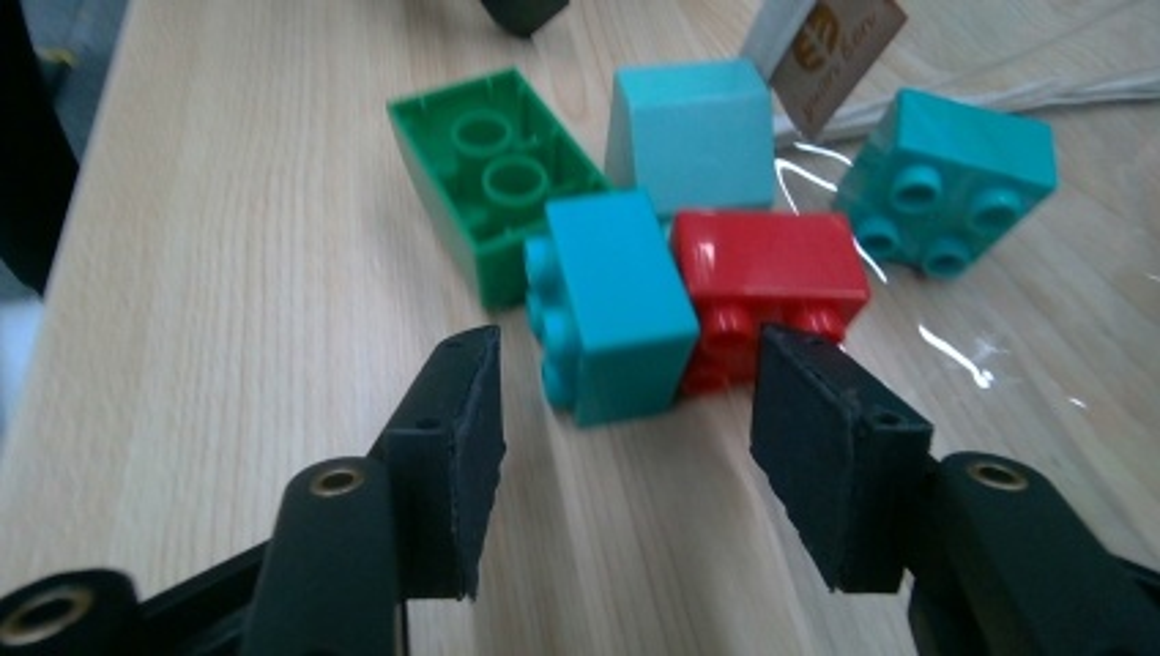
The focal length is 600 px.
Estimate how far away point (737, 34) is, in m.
0.191
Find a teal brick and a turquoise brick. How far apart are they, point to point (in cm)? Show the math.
Teal brick: pixel (690, 127), depth ≈ 12.1 cm
Turquoise brick: pixel (611, 307), depth ≈ 9.5 cm
Gap across the image ≈ 4.2 cm
Depth gap = 12.1 - 9.5 = 2.6 cm
Total distance = √(gap across the image² + depth gap²) = √(4.2² + 2.6²) = 4.9 cm
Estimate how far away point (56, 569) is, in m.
0.101
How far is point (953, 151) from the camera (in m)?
0.115
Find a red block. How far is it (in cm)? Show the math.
Location: (770, 266)
Edges: (692, 302), (869, 288)
Apparent span = √((869 - 692)² + (302 - 288)²) = 178 px
Physical span ≈ 2.9 cm
Depth = focal length · physical span / apparent span = 600 · 2.9 / 178 = 9.8 cm
